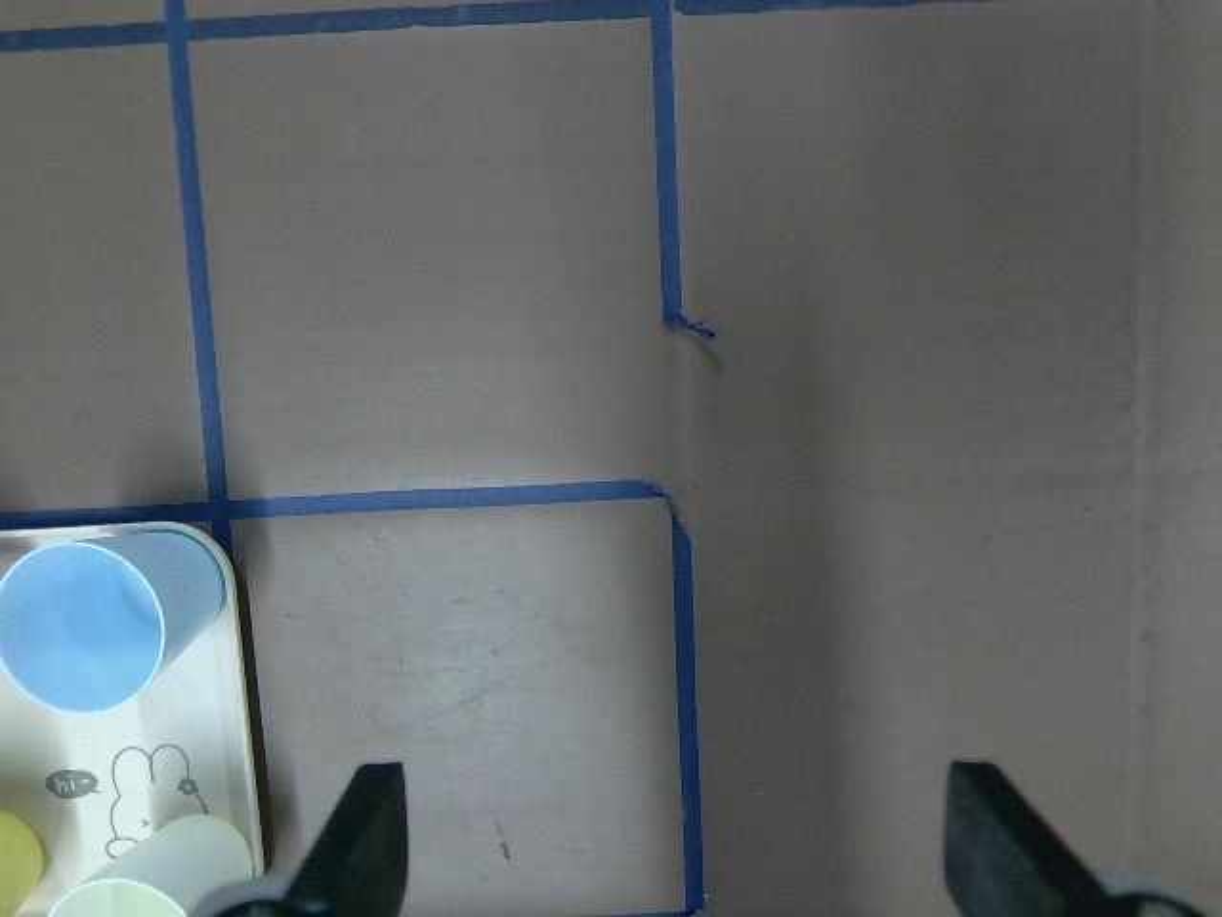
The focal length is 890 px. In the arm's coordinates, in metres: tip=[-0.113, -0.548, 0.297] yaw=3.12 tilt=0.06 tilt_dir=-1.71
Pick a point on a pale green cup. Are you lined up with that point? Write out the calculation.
Pale green cup: at (163, 870)
Spot straight below the gripper: (640, 542)
Error right in the picture ≈ -0.226 m
Error up in the picture ≈ -0.139 m
Picture right, in the arm's axes = (cos(yaw), sin(yaw)) = (cos(3.12), sin(3.12)) = (-1.000, 0.022)
Picture up, in the arm's axes = (-sin(yaw), cos(yaw)) = (-0.022, -1.000)
Move = error right * picture right + error up * picture up = -0.226 * (-1.000, 0.022) + (-0.139) * (-0.022, -1.000) = (0.229, 0.134) m
New position = tip + move = (-0.113, -0.548) + (0.229, 0.134) = (0.116, -0.414) m
Length of the move = sqrt(0.229^2 + 0.134^2) = 0.265 m
Lined up (within 0.02 m)? 0.265 >= 0.02, so no
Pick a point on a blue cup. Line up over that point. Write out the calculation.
Blue cup: at (86, 619)
Spot straight below the gripper: (640, 542)
Error right in the picture ≈ -0.273 m
Error up in the picture ≈ -0.028 m
Picture right, in the arm's axes = (cos(yaw), sin(yaw)) = (cos(3.12), sin(3.12)) = (-1.000, 0.022)
Picture up, in the arm's axes = (-sin(yaw), cos(yaw)) = (-0.022, -1.000)
Move = error right * picture right + error up * picture up = -0.273 * (-1.000, 0.022) + (-0.028) * (-0.022, -1.000) = (0.274, 0.022) m
New position = tip + move = (-0.113, -0.548) + (0.274, 0.022) = (0.161, -0.526) m
Length of the move = sqrt(0.274^2 + 0.022^2) = 0.275 m
Lined up already (within 0.02 m)? 0.275 >= 0.02, so no
